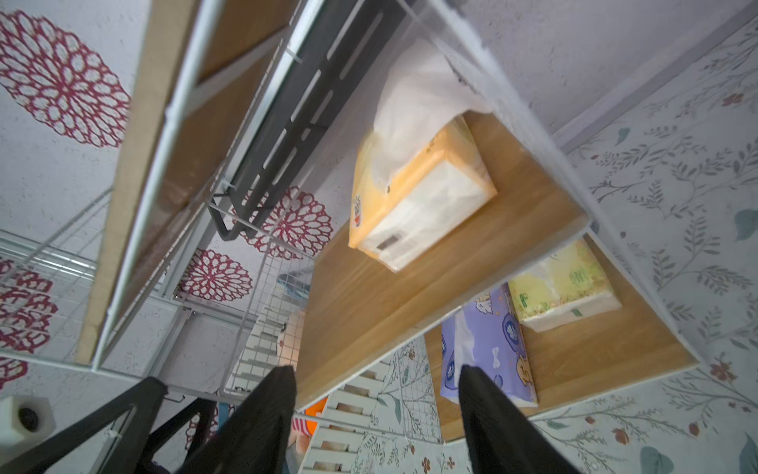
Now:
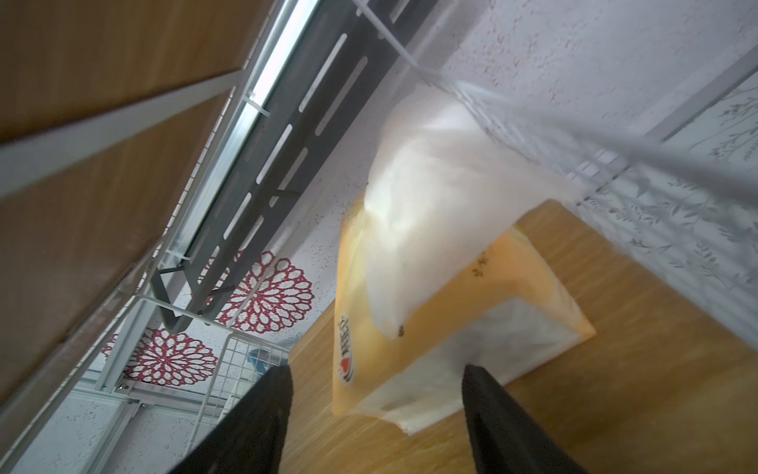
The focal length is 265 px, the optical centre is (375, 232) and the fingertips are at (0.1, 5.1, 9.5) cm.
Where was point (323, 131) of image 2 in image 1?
[346, 76]
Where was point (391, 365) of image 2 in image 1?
[384, 209]
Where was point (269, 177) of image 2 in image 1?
[301, 115]
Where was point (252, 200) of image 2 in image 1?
[286, 135]
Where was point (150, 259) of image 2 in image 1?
[213, 180]
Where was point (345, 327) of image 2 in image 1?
[357, 201]
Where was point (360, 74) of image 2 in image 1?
[377, 27]
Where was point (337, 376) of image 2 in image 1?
[352, 227]
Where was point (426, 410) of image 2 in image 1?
[404, 252]
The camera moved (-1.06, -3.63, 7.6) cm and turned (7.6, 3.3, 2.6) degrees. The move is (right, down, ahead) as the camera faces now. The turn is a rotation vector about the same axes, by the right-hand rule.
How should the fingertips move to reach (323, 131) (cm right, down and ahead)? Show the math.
Same point in image 1: (346, 76)
Lens distortion: small, but non-square pixels can throw off triangulation
Estimated depth ≈ 24.1 cm
Right of the camera ≈ -4.8 cm
Down from the camera ≈ -8.5 cm
Offset = (right, down, depth) − fingertips = (-4.8, -8.5, 24.1) − (0.1, 5.1, 9.5) = (-4.9, -13.6, 14.6) cm
If I closed now, would that point be between the fingertips? no
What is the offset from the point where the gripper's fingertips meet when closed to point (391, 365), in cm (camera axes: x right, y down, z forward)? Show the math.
Same point in image 1: (384, 209)
Lens distortion: small, but non-square pixels can throw off triangulation
Estimated depth ≈ 10.4 cm
Right of the camera ≈ 0.6 cm
Down from the camera ≈ 4.9 cm
Offset = (right, down, depth) − fingertips = (0.6, 4.9, 10.4) − (0.1, 5.1, 9.5) = (0.5, -0.2, 0.9) cm
If I closed now, would that point be between the fingertips? maybe
